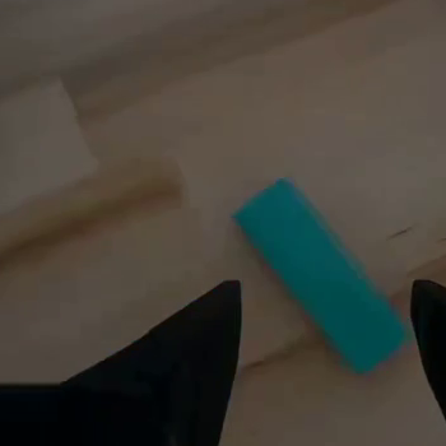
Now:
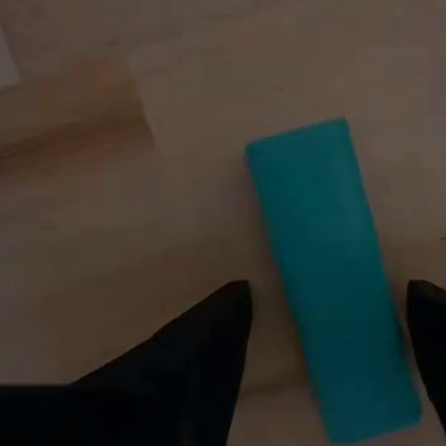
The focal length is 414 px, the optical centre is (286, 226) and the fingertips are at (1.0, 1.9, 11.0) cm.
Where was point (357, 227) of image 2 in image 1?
[322, 248]
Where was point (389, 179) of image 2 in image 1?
[340, 204]
